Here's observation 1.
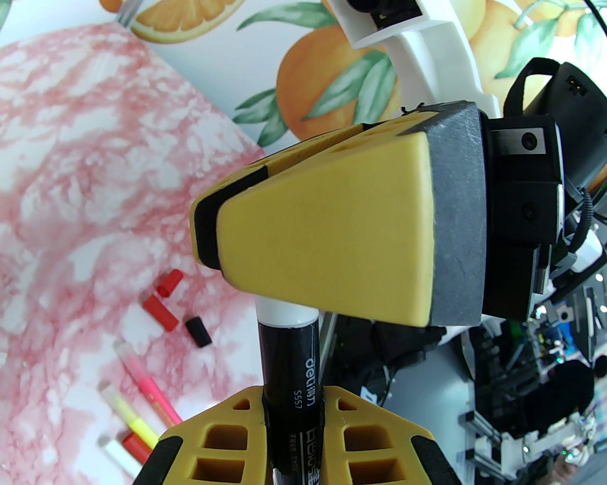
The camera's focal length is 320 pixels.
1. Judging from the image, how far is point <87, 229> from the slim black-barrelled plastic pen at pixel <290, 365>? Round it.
approximately 29 centimeters
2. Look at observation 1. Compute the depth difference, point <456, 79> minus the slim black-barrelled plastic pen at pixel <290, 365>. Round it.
approximately 3 centimeters
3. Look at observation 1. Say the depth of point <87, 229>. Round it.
approximately 27 centimeters
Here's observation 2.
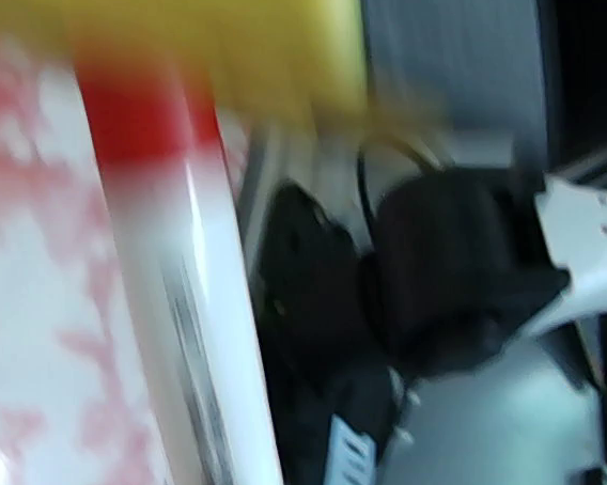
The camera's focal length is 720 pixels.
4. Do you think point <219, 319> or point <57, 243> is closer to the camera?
point <219, 319>
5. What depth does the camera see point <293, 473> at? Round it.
approximately 35 centimeters
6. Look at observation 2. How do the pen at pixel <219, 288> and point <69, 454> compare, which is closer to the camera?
the pen at pixel <219, 288>
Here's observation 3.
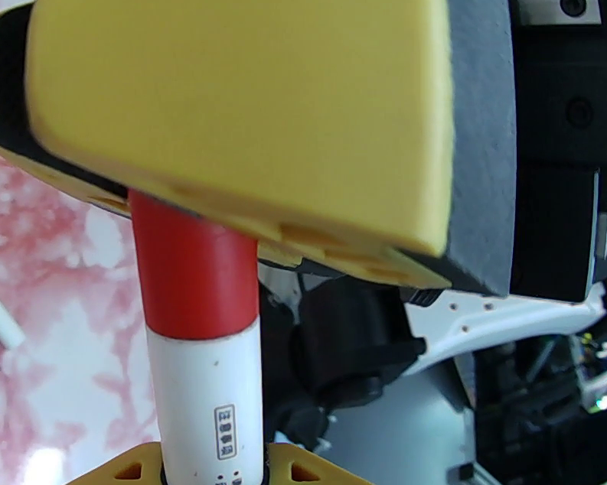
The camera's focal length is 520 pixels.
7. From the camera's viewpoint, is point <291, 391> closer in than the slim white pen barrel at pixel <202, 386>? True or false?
false
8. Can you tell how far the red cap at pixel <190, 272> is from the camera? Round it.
approximately 6 centimeters
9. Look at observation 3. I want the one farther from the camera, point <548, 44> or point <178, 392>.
point <548, 44>
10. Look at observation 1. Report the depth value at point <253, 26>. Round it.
approximately 49 centimeters
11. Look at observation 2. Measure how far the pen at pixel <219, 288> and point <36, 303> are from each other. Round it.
approximately 22 centimeters
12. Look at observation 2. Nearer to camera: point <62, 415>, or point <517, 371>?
point <62, 415>
